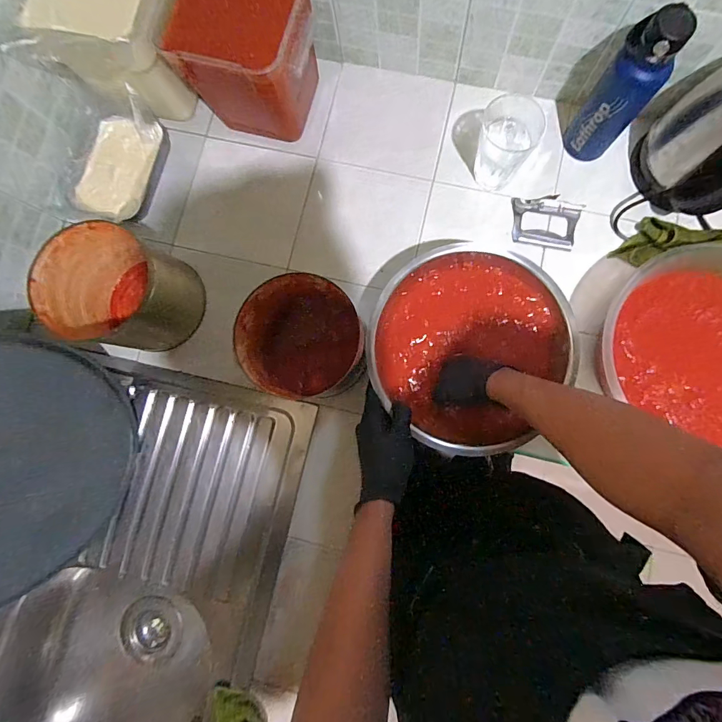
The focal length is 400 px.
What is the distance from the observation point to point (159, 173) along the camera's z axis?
66.9 centimetres

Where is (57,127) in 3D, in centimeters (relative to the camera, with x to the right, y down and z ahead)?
(-46.6, -36.5, 63.5)

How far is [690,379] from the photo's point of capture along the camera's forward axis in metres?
0.53

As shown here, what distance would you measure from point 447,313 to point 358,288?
147 millimetres

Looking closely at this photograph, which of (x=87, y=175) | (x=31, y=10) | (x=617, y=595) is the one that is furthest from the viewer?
(x=87, y=175)

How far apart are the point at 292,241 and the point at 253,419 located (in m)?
0.29

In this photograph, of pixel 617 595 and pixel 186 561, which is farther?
pixel 186 561

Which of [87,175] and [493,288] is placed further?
[87,175]

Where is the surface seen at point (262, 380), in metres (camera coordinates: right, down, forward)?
(-0.126, 0.023, 0.541)

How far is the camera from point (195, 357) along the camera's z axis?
66.5 cm

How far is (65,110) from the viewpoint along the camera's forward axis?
635 millimetres

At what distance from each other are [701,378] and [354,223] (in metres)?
0.56

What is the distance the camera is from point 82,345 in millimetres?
613

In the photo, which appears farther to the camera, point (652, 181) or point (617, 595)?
point (652, 181)

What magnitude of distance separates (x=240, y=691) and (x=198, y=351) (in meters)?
0.49

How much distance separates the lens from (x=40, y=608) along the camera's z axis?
73.6cm

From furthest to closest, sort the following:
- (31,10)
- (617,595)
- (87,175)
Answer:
(87,175) → (31,10) → (617,595)

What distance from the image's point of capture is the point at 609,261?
60.0cm

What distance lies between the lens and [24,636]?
0.72m

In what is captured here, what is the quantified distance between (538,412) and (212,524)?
1.666 feet

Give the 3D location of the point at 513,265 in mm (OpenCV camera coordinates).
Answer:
(221, -139, 552)

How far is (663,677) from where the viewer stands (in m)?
0.21
